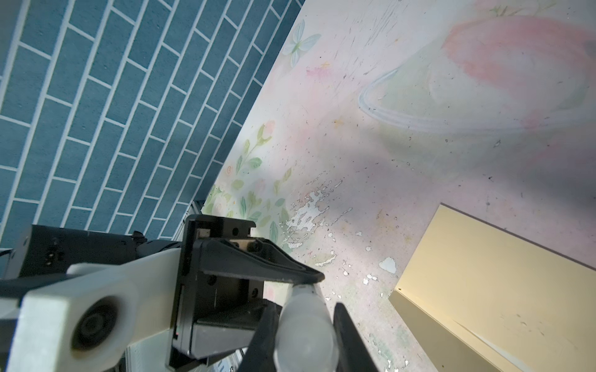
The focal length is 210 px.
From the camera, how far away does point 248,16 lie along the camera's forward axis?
512mm

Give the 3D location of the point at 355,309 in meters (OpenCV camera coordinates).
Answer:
(0.071, 0.146, 0.285)

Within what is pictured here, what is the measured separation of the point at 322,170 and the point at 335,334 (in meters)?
0.308

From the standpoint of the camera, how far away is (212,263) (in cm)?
13.8

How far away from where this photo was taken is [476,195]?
0.757 ft

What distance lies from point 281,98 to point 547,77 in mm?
416

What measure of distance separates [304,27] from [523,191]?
1.672ft

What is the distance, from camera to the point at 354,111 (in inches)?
13.91

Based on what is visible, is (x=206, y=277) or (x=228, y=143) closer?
(x=206, y=277)

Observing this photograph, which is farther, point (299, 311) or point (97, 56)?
point (97, 56)

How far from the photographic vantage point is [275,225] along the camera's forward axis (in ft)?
1.360

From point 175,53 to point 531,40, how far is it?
598mm

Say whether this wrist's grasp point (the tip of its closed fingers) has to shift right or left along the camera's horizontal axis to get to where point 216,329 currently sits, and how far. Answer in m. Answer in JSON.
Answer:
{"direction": "left", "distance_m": 0.053}

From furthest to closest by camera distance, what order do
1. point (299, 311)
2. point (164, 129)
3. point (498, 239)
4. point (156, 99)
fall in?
1. point (164, 129)
2. point (156, 99)
3. point (498, 239)
4. point (299, 311)

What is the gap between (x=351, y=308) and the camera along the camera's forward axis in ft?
0.948

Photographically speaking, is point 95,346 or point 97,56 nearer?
point 95,346

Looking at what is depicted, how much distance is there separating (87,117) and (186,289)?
0.509 meters

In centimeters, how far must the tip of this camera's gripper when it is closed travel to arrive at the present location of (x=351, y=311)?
22.8

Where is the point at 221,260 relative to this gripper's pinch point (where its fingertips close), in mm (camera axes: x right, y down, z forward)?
(-53, -10, 44)

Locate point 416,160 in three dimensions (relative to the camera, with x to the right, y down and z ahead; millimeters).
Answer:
(150, -43, 277)

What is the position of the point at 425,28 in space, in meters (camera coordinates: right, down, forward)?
(0.180, -0.229, 0.308)

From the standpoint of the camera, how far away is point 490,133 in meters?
0.235

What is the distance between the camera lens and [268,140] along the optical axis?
486mm

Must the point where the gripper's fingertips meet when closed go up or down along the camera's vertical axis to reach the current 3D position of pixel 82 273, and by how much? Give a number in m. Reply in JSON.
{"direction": "up", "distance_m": 0.018}

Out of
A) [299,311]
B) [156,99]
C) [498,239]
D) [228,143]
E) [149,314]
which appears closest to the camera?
[299,311]

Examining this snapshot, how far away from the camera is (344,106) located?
1.213 feet

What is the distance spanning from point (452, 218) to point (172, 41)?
0.600 meters
